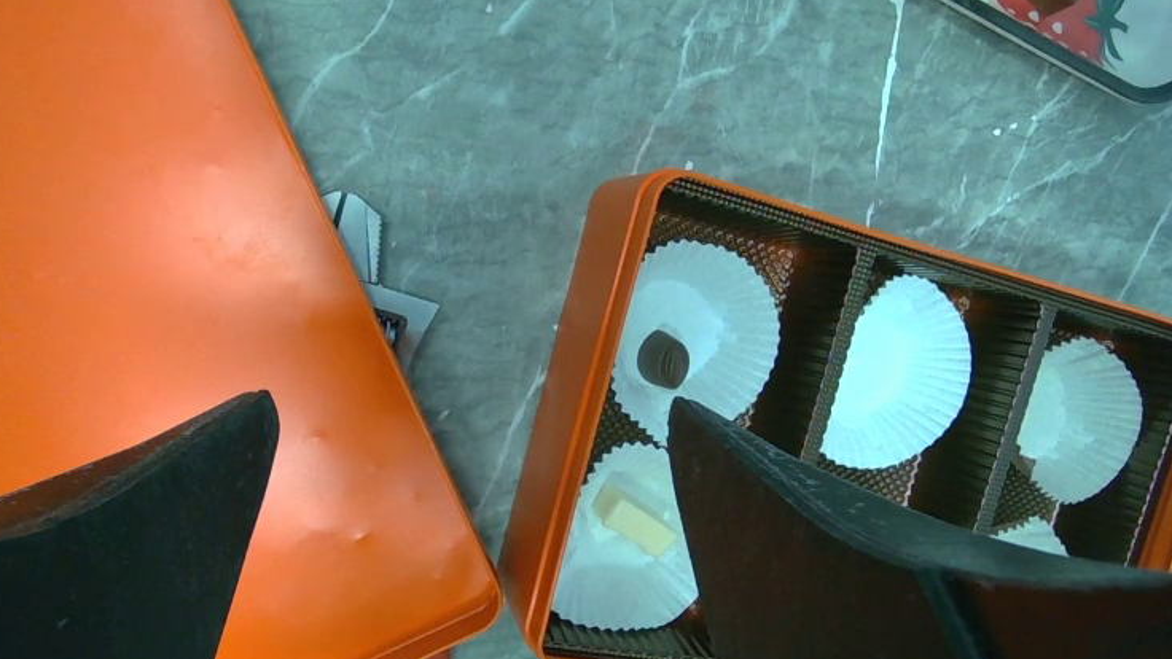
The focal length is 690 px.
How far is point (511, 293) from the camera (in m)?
0.302
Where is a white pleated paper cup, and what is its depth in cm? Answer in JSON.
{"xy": [1082, 414], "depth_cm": 36.4}
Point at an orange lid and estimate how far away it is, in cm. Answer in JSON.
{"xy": [88, 274], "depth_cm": 25.8}
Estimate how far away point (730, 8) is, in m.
0.307
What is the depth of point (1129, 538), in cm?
34.7
